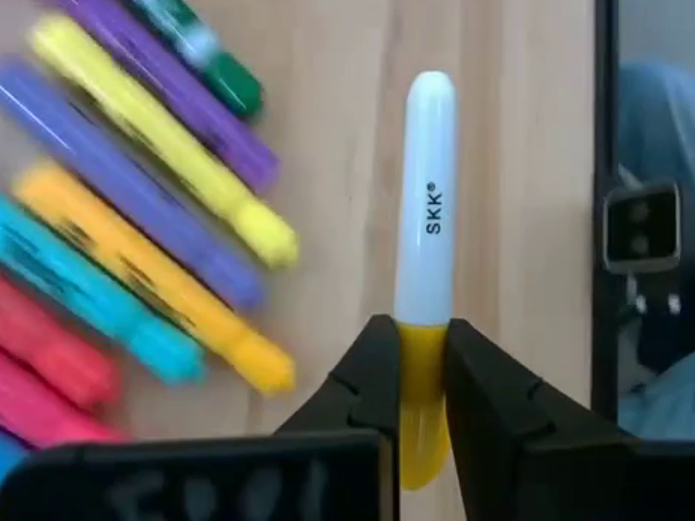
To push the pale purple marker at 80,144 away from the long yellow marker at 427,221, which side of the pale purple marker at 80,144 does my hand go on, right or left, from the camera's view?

Right

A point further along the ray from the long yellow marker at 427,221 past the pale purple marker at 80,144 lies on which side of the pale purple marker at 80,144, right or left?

Left

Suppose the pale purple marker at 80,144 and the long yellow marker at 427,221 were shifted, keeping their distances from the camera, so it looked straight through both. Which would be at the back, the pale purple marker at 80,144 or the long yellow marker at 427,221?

The pale purple marker

